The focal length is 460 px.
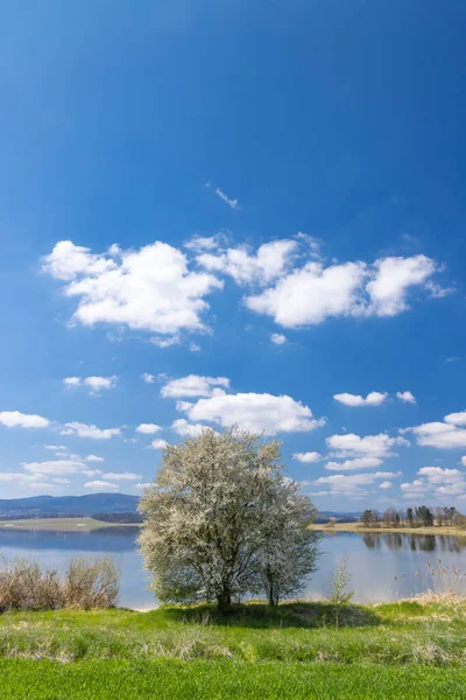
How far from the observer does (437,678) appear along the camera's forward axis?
29.0ft

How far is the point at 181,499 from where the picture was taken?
72.6ft

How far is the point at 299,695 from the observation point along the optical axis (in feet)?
25.0

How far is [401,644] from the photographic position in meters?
11.4

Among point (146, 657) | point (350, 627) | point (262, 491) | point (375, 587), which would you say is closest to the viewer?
point (146, 657)

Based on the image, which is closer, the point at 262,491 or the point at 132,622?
the point at 132,622

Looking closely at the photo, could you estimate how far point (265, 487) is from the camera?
22594 mm

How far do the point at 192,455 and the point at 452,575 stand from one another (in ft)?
61.1

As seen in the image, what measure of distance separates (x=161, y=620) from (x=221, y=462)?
7034mm

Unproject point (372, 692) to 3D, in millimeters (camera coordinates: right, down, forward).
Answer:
(2362, 5802, 7883)

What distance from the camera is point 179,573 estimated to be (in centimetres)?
2173

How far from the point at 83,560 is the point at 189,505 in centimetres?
958

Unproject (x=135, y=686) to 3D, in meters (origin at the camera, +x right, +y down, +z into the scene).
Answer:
(-1.70, 5.86, 8.10)

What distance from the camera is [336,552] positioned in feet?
227

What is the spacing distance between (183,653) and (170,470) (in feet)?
40.0

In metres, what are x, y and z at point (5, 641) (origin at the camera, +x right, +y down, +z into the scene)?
(-5.44, 6.94, 11.09)

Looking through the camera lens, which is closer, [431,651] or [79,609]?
[431,651]

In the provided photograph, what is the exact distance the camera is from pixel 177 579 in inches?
855

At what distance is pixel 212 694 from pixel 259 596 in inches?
718

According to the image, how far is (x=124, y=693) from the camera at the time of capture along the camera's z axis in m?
7.72

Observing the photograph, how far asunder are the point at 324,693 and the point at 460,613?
17.0m

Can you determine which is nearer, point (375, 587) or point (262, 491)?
point (262, 491)

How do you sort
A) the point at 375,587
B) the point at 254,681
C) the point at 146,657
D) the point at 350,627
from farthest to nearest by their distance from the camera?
the point at 375,587, the point at 350,627, the point at 146,657, the point at 254,681
